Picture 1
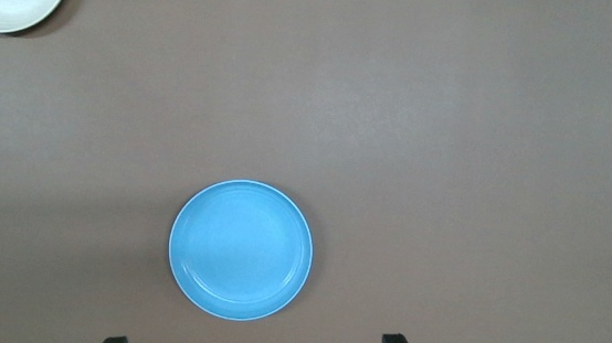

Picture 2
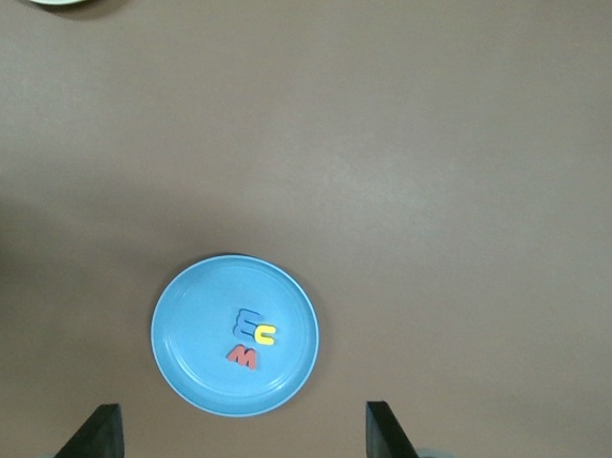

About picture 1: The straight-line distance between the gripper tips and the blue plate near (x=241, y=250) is 0.447 metres.
